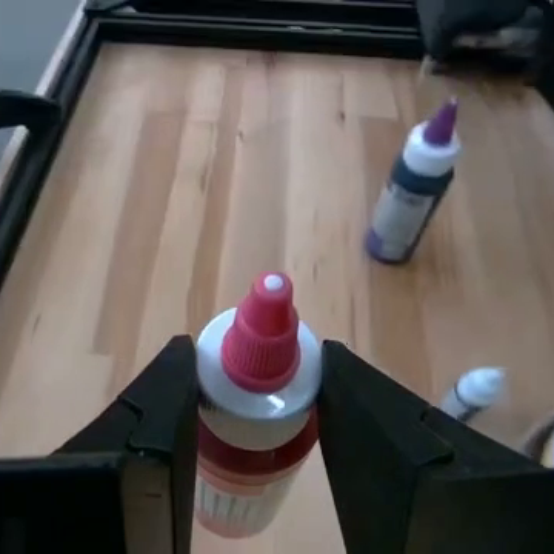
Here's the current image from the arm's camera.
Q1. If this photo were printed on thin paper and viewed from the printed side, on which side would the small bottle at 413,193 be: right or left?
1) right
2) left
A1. 1)

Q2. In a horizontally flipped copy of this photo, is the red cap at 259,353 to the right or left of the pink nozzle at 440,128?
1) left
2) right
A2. 2)

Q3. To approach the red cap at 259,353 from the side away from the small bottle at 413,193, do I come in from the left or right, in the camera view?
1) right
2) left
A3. 2)

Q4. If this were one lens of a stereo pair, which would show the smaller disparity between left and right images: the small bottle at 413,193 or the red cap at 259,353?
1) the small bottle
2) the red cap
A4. 1)

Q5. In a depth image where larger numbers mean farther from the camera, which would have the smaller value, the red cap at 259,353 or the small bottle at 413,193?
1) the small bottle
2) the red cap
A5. 2)

